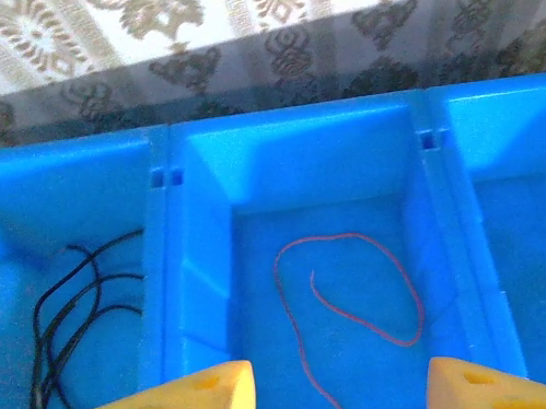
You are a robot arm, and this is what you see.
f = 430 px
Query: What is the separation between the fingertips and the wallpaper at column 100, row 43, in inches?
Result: about 10.3 in
